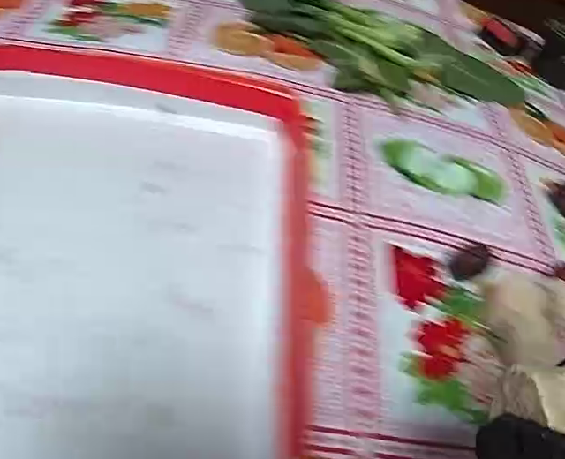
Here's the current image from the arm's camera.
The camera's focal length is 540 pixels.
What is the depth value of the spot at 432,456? about 18.8 centimeters
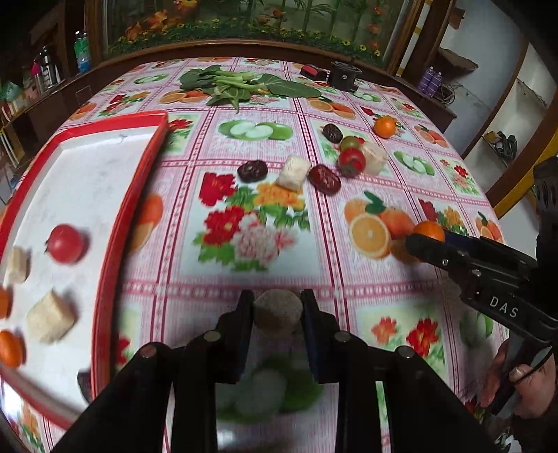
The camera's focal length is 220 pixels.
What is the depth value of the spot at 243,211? about 16.5 centimeters
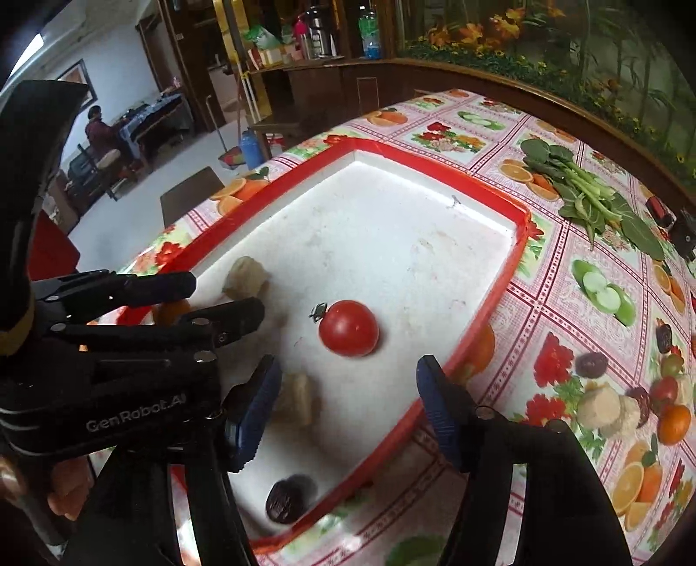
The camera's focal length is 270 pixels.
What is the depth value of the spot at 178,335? about 8.4 centimeters
